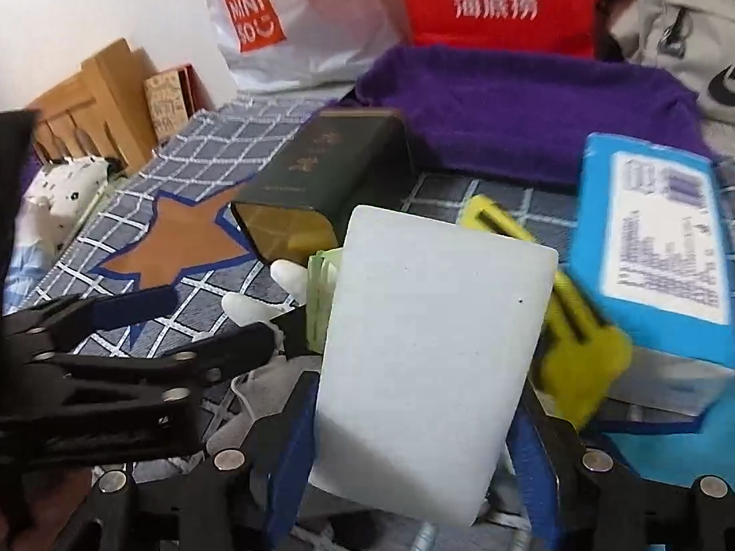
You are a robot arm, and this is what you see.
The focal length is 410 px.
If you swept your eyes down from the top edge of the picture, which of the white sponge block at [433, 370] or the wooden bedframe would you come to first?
the wooden bedframe
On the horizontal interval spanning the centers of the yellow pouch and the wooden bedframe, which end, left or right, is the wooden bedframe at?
left
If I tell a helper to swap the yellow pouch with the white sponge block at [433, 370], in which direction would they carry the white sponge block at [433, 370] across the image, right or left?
right
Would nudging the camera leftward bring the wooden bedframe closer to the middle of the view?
yes
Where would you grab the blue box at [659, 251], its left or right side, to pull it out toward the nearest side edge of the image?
right
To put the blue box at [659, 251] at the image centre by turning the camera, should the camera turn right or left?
right
